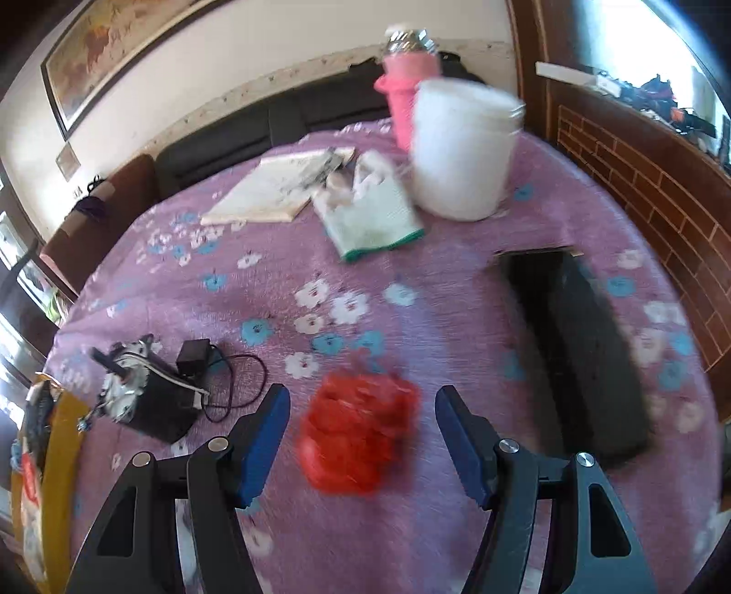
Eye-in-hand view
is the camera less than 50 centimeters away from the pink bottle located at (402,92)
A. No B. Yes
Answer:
B. Yes
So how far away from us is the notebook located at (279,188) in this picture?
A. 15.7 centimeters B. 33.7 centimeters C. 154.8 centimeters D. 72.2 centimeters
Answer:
B. 33.7 centimeters
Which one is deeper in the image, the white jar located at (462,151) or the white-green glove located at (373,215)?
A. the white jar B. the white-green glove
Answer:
B. the white-green glove
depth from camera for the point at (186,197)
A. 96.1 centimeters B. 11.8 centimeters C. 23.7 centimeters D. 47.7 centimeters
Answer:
D. 47.7 centimeters
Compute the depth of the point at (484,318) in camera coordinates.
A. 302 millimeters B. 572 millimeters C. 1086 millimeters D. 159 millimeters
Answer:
D. 159 millimeters
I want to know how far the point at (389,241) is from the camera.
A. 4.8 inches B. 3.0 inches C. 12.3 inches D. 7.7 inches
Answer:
D. 7.7 inches
